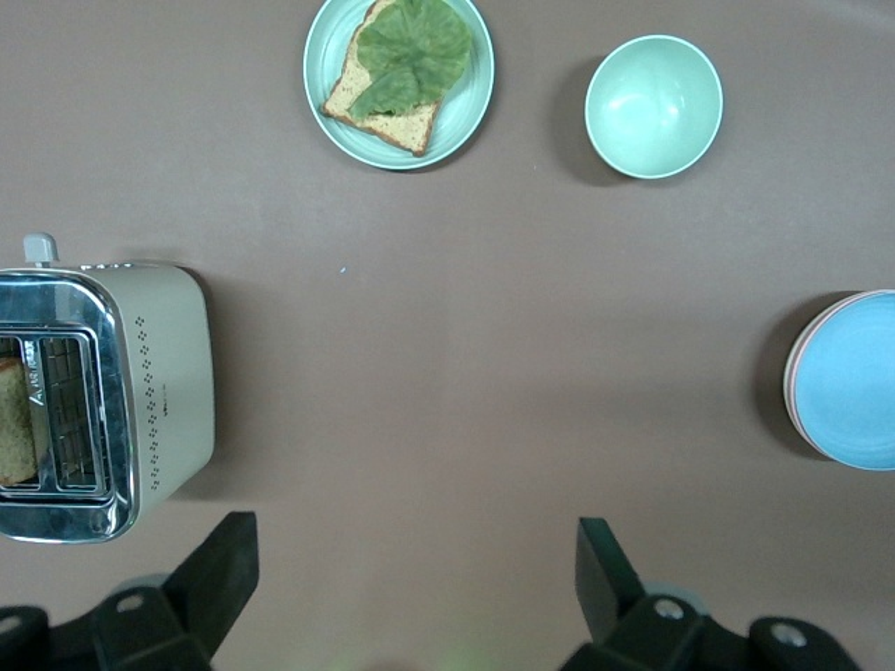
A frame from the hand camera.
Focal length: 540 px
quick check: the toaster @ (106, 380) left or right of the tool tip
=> left
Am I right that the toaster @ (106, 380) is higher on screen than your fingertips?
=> yes
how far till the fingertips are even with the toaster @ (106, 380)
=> about 300 mm
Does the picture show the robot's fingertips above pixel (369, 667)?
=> yes
